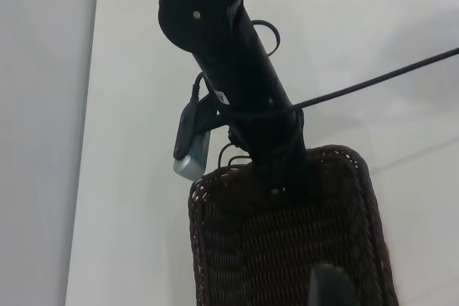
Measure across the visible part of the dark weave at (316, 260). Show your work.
Actual size ≈ 21.4 cm
Edges: (194, 267), (387, 257)
Size in the image = √((387 - 194)² + (267 - 257)²) = 193 px
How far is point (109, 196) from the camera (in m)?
0.793
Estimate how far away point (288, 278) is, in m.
0.624
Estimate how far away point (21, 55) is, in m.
0.742
